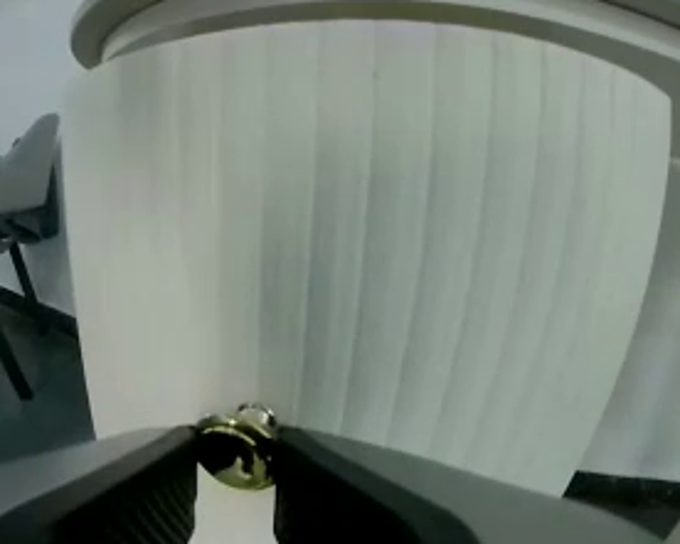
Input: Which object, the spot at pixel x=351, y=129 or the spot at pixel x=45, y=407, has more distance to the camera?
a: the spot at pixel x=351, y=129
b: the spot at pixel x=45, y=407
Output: b
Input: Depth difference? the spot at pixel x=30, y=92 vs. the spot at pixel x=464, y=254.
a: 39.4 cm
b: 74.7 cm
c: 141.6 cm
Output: b
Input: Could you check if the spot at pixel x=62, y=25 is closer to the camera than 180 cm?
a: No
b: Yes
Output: b
